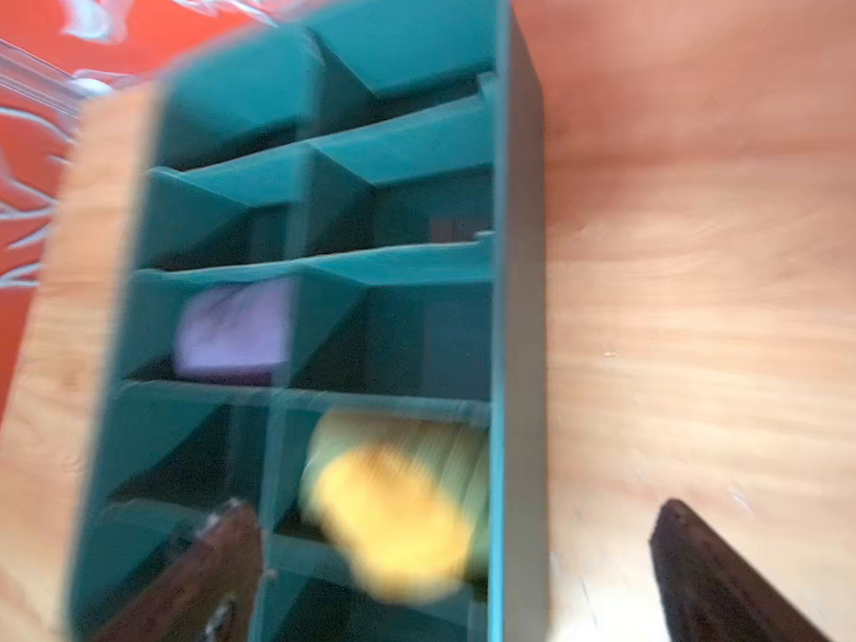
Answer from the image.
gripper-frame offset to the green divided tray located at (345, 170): left by 2.5 in / up by 0.5 in / forward by 8.1 in
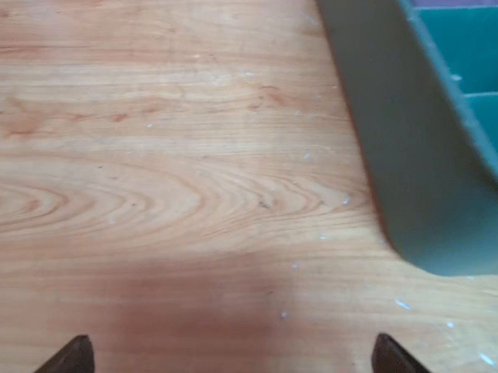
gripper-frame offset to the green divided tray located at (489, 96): right by 4.4 in / up by 2.6 in / forward by 2.4 in
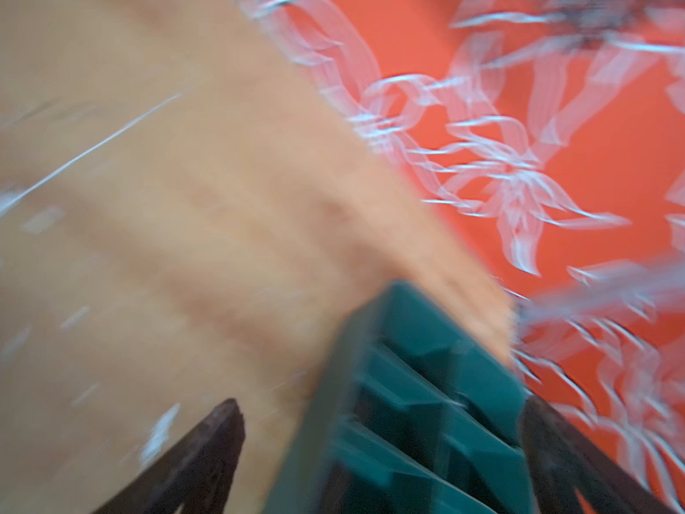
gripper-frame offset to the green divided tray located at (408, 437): right by 1.1 in / down by 8.3 in / forward by 4.8 in
